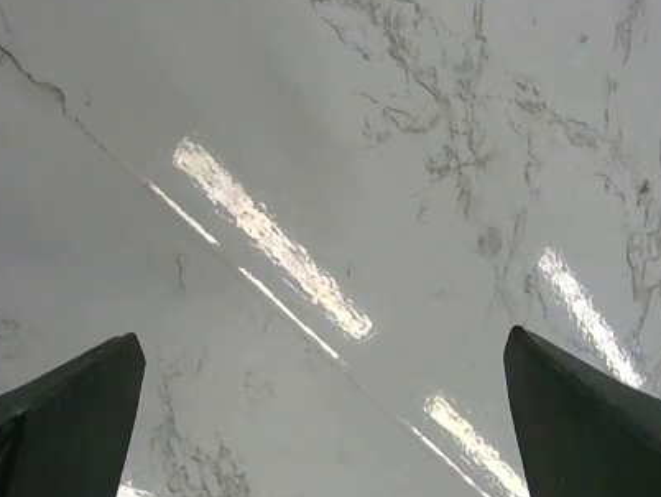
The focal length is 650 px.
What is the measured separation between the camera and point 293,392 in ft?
0.765

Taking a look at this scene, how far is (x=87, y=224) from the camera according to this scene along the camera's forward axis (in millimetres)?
193

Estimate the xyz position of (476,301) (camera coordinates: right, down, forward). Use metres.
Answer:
(0.061, 0.022, 0.269)

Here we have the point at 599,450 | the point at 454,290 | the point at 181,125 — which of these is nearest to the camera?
the point at 599,450

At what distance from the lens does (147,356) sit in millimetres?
206

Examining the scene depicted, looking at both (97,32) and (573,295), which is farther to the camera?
(573,295)

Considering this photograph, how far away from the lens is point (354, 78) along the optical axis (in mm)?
229

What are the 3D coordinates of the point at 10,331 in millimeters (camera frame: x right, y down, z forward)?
(-93, 24, 186)

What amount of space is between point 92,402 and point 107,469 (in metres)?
0.017

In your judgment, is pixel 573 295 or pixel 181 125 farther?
pixel 573 295

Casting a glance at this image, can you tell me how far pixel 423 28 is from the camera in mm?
240

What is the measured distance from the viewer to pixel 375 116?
0.770 ft

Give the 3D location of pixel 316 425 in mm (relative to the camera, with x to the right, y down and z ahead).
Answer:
(-5, 66, 240)

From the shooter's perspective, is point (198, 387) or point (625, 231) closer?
point (198, 387)

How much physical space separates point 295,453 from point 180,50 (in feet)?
0.478

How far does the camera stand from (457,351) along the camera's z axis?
267 mm

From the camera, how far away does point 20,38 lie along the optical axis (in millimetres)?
178

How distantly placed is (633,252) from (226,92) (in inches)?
8.45

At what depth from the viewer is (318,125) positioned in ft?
0.736

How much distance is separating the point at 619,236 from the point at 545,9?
0.112 meters

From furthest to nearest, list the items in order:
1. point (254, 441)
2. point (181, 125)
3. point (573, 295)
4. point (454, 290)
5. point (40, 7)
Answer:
point (573, 295), point (454, 290), point (254, 441), point (181, 125), point (40, 7)

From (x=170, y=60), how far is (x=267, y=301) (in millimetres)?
85
